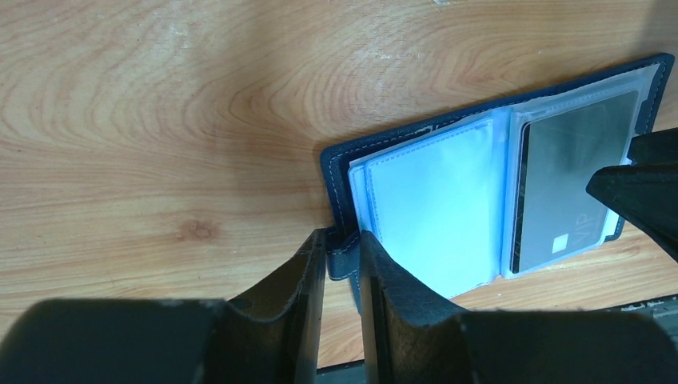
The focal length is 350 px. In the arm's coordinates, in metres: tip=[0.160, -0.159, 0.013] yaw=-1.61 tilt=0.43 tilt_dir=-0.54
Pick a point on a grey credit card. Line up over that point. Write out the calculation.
Grey credit card: pixel (572, 144)
Spot straight below the gripper: (341, 233)
Offset right in the image ≈ 0.101 m
Offset up in the image ≈ 0.036 m
Image right, in the arm's axes = (cos(yaw), sin(yaw)) = (cos(-1.61), sin(-1.61)) = (-0.039, -0.999)
Image up, in the arm's axes = (-sin(yaw), cos(yaw)) = (0.999, -0.039)
Move = offset right × image right + offset up × image up = 0.101 × (-0.039, -0.999) + 0.036 × (0.999, -0.039) = (0.032, -0.102) m
New position = tip + move = (0.160, -0.159) + (0.032, -0.102) = (0.192, -0.261) m
Length of the move = √(0.032² + (-0.102)²) = 0.107 m
Lined up before the move (within 0.02 m)? 0.107 ≥ 0.02, so no
